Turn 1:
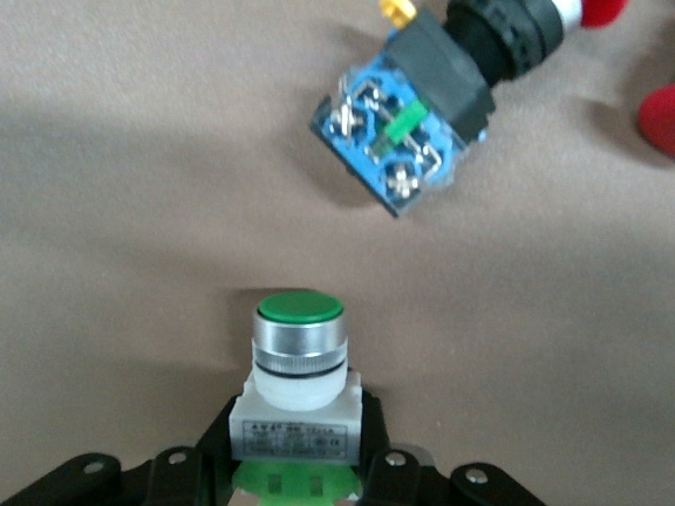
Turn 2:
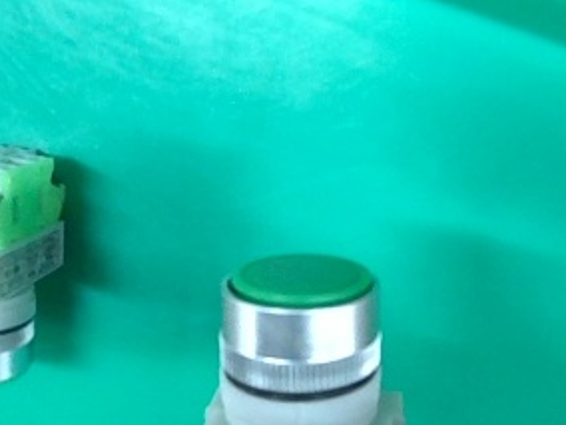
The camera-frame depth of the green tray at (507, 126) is 19.6 cm.
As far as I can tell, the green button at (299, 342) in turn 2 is 12.4 cm from the camera.
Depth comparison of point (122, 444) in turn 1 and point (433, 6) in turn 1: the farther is point (122, 444) in turn 1.
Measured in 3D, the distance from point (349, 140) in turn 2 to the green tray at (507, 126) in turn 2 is 4.2 cm.
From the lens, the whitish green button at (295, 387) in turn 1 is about 12.6 cm away.
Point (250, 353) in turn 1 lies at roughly 15.0 cm from the camera.
